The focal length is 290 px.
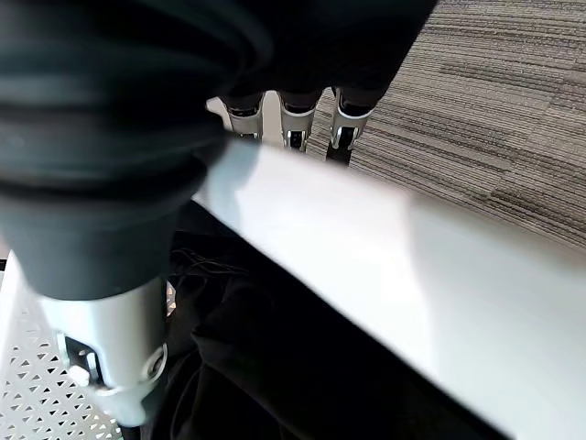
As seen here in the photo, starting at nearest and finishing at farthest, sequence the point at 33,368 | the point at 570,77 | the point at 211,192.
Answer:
the point at 211,192 → the point at 33,368 → the point at 570,77

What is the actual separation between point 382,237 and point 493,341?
0.032m

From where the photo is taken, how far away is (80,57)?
1.81 inches

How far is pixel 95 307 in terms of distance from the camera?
0.067 m

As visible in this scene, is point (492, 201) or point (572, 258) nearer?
point (572, 258)

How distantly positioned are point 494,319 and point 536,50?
0.705 metres

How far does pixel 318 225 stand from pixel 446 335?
0.040m

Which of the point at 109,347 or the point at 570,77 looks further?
the point at 570,77

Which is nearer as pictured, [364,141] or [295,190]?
[295,190]

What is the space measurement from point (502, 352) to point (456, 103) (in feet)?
2.264

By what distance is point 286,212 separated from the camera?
2.92 inches

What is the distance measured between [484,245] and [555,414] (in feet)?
0.119

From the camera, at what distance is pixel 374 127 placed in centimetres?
71.7

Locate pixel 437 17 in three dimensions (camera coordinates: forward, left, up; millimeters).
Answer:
(624, -344, 466)

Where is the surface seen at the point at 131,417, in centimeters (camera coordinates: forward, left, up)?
(8.8, 4.5, -5.6)

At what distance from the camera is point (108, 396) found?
79 mm

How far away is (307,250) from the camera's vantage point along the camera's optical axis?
0.077m

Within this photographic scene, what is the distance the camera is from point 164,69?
5.4cm

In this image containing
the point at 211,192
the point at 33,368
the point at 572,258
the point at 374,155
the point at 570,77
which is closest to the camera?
the point at 572,258

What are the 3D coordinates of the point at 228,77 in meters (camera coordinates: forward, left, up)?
(0.065, 0.011, 0.035)

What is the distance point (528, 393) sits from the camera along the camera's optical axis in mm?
61

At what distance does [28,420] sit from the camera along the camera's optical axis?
0.221m
